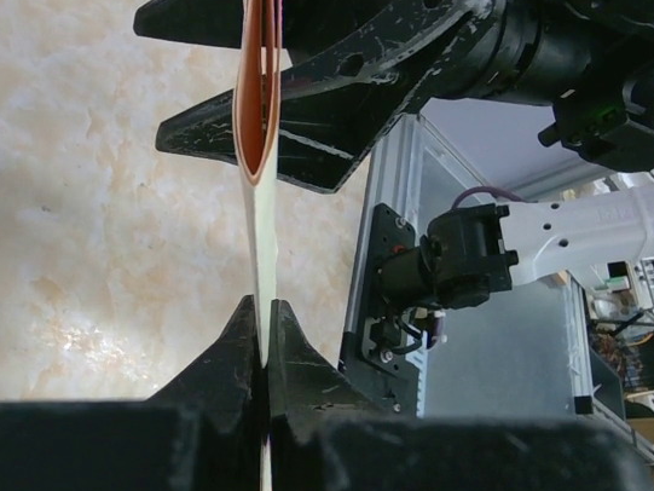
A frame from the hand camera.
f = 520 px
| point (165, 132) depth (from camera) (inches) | 7.7 |
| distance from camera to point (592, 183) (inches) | 35.4 |
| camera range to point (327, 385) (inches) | 3.3 |
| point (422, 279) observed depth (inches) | 21.5 |
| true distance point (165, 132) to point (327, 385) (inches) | 5.6 |
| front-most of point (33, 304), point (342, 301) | point (33, 304) |
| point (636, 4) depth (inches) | 8.6 |
